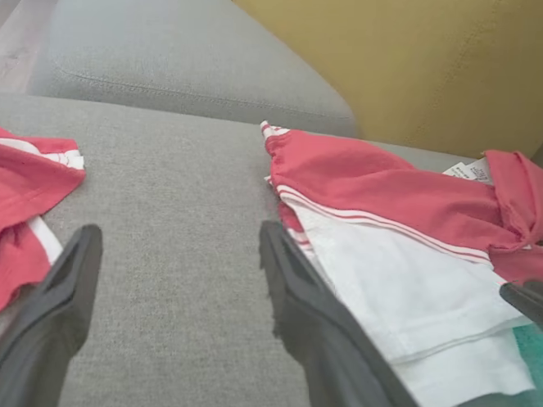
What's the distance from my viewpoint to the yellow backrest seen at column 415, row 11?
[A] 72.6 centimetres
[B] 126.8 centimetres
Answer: A
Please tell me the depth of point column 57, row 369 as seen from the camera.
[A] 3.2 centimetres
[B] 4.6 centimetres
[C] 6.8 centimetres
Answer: C
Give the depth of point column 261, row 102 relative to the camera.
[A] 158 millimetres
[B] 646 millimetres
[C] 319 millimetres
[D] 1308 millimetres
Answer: B
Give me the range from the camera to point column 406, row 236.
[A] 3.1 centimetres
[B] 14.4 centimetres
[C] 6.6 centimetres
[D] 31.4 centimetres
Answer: D
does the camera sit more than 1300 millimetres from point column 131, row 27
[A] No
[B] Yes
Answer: A
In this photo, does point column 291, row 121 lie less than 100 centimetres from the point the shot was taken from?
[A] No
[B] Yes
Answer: B
